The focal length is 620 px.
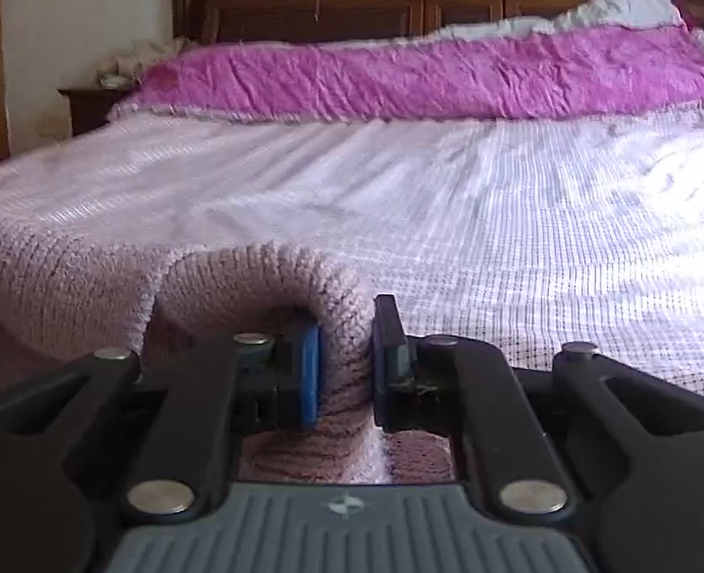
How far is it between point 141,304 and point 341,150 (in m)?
1.070

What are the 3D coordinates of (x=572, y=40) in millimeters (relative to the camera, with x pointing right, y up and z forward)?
(617, 660, 1572)

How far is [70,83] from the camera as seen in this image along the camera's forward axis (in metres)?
2.377

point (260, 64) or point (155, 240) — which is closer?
point (155, 240)

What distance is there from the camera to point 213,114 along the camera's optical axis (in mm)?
1474

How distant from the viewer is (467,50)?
1578 millimetres

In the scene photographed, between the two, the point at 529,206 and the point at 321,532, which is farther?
the point at 529,206

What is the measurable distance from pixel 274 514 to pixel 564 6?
2.094m

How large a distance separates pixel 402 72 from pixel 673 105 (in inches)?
28.31

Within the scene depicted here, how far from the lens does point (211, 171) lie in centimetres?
105.0

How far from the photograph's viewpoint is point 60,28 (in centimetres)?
229.2

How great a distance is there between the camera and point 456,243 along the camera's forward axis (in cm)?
69.2

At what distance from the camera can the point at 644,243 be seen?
0.668 m

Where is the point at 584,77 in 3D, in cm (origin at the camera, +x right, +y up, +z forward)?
(60.2, 51.7, 147.1)

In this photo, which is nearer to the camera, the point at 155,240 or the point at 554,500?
the point at 554,500

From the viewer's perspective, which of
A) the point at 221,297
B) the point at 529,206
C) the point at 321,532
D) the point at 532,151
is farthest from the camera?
the point at 532,151

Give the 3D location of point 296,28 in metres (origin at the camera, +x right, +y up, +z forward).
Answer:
(-0.187, 0.861, 1.983)

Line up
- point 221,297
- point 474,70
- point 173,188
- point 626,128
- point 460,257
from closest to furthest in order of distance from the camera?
point 221,297, point 460,257, point 173,188, point 626,128, point 474,70

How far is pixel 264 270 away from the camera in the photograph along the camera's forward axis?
127mm

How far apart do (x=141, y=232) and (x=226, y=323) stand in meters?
0.658

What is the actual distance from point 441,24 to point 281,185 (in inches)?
49.27

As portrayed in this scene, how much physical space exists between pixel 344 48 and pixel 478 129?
1.568ft

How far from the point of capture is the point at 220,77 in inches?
59.91
